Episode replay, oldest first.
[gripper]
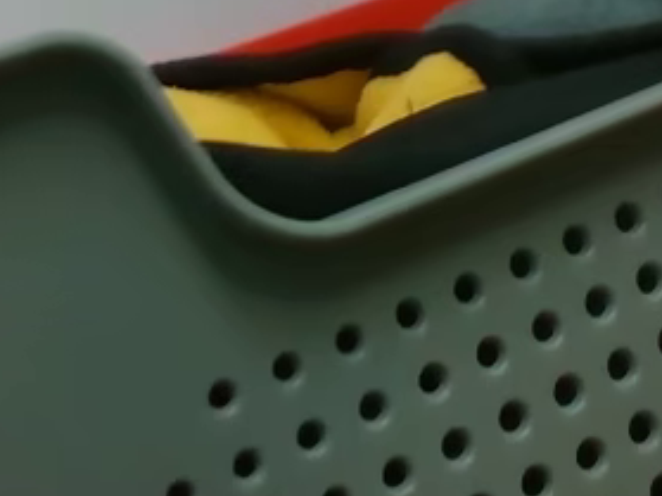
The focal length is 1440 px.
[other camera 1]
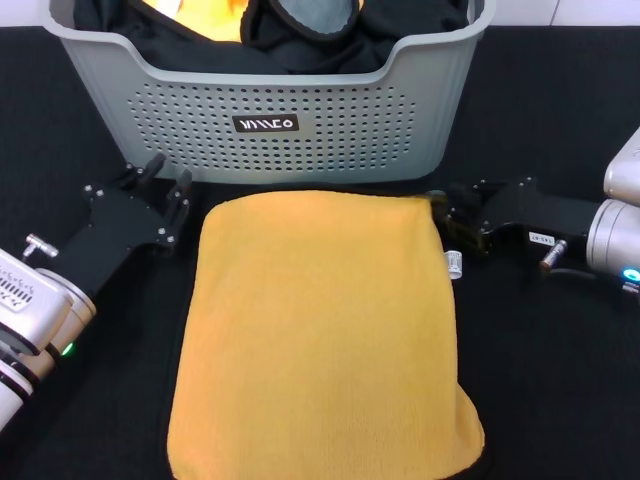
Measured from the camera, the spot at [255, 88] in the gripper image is 305 mm away.
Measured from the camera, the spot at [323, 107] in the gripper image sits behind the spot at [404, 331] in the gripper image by 102 mm.
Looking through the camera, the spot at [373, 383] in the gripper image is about 200 mm away.
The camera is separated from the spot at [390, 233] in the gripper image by 199 mm.
